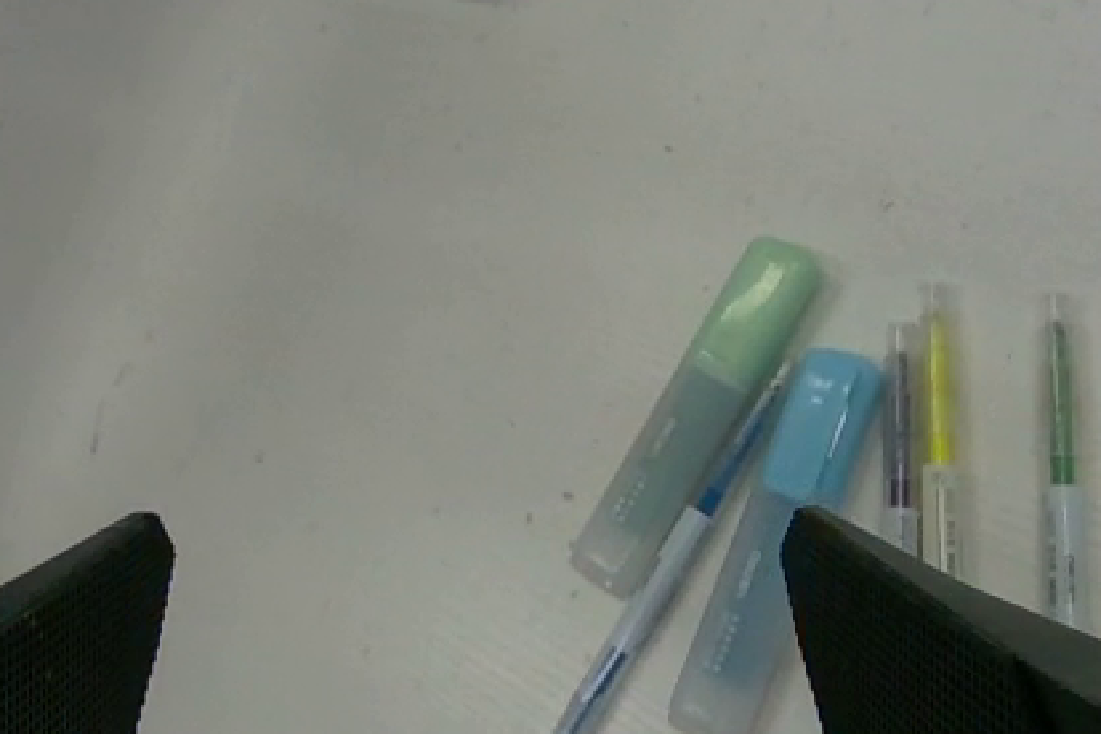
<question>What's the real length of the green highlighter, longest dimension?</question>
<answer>Roughly 119 mm at its longest.</answer>
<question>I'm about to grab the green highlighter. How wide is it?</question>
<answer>It's about 23 mm across.</answer>
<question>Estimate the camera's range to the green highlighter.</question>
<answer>313 mm, roughly.</answer>
